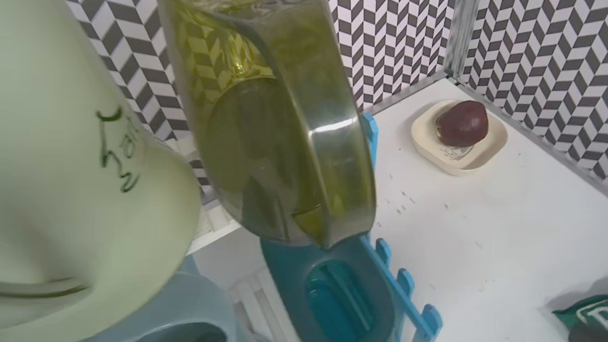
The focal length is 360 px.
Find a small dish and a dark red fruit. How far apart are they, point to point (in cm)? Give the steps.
Small dish: pixel (448, 158), depth: about 62.4 cm
Dark red fruit: pixel (462, 125), depth: about 61.0 cm
Gap in the image plane: about 5.6 cm
Depth gap = 62.4 - 61.0 = 1.4 cm
Distance = sqrt(gap in the image plane^2 + depth gap^2) = sqrt(5.6^2 + 1.4^2) = 5.8 cm
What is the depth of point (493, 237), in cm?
53.3
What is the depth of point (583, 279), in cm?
48.6
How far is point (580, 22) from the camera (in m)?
0.56
